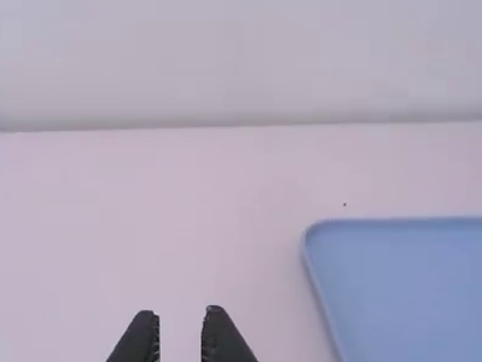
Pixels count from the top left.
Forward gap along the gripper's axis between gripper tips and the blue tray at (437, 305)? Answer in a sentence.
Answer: I'd say 0.188 m.
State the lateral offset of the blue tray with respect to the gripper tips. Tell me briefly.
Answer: From here, 0.184 m right.
